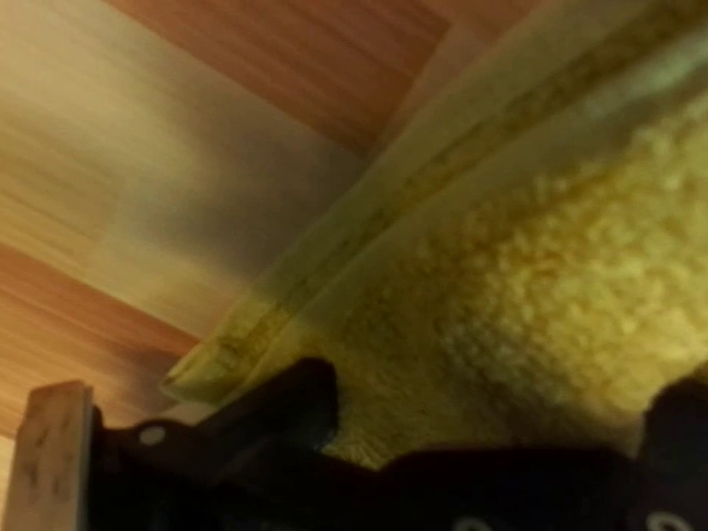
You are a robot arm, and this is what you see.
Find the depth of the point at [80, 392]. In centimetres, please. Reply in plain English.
Close to 10.4 cm.
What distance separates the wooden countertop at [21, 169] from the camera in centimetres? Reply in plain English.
Its depth is about 11.3 cm.
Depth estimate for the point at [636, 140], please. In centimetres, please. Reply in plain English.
I'd say 9.2 cm.
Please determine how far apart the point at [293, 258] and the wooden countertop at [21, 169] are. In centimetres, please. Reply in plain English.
About 6.0 cm.
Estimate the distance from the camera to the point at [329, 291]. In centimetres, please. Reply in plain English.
Its depth is about 11.7 cm.
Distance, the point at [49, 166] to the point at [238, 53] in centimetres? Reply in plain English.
Around 4.7 cm, point to point.
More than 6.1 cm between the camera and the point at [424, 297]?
yes
